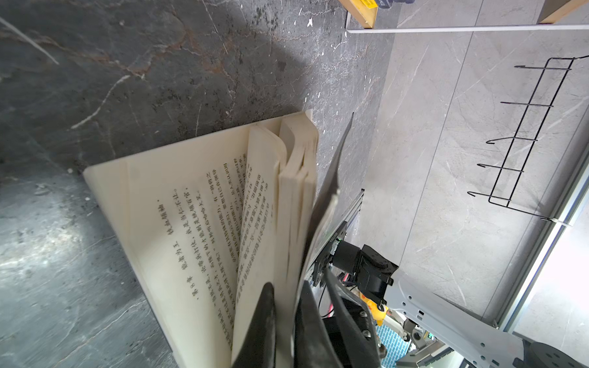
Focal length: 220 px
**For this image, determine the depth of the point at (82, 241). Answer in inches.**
approximately 4.0 inches

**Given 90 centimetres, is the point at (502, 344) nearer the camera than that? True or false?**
true

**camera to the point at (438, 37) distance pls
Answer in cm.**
approximately 59.7 centimetres

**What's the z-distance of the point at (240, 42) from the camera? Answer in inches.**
approximately 5.8 inches

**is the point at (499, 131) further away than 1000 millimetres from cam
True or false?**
false

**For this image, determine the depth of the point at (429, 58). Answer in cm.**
approximately 62.0 centimetres

